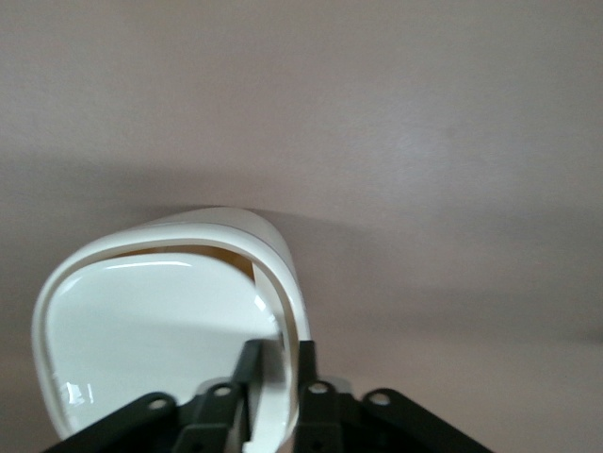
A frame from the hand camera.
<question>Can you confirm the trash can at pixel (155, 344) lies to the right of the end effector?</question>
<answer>no</answer>
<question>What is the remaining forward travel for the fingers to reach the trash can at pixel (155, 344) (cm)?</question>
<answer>1.1 cm</answer>
